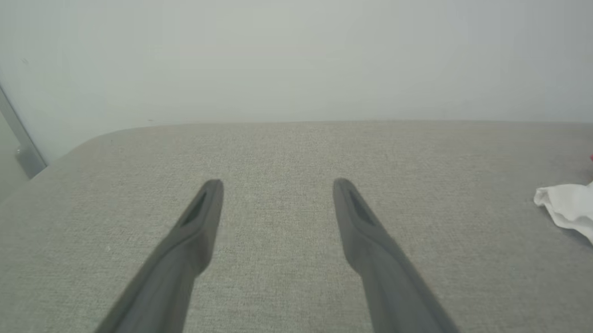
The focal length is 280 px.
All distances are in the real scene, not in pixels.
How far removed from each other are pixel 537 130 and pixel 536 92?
0.811 feet

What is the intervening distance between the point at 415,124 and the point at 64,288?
1.424 feet

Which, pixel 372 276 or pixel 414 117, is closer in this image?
pixel 372 276

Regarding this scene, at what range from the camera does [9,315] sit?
180 mm

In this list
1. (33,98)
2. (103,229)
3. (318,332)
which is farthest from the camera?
(33,98)

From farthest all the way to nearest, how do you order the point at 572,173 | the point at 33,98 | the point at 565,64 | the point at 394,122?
the point at 33,98, the point at 565,64, the point at 394,122, the point at 572,173

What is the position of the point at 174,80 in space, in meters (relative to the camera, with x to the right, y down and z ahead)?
(-0.253, -0.178, 0.570)

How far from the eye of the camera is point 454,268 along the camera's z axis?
0.201m

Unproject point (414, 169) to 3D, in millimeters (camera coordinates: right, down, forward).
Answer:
(125, 3, 300)

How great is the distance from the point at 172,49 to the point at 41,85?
329 millimetres

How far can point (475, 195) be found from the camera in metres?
0.263

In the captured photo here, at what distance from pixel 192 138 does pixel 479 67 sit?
0.537 meters

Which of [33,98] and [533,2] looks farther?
[33,98]

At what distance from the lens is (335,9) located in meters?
0.489

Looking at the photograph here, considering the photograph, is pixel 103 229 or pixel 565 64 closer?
pixel 103 229

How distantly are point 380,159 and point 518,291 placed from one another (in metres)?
0.170

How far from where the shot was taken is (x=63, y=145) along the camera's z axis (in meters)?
0.667

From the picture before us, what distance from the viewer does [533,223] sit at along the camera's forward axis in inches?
9.13

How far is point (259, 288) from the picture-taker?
0.193 metres

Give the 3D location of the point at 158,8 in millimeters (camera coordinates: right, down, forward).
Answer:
(-251, -289, 496)

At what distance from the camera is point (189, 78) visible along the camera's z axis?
22.27 inches

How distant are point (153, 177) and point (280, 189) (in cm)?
14.7

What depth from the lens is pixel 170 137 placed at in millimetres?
398
